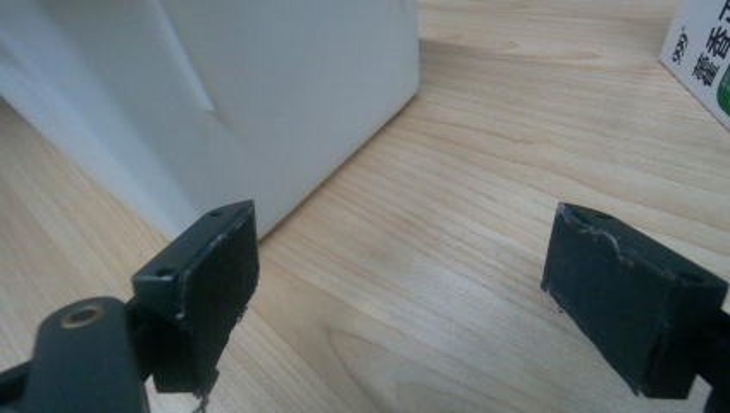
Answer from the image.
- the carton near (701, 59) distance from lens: 7.0 inches
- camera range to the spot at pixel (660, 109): 7.1 inches
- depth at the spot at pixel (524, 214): 6.0 inches
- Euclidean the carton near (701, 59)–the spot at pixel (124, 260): 11.3 inches
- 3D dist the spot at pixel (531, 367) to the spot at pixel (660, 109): 6.0 inches
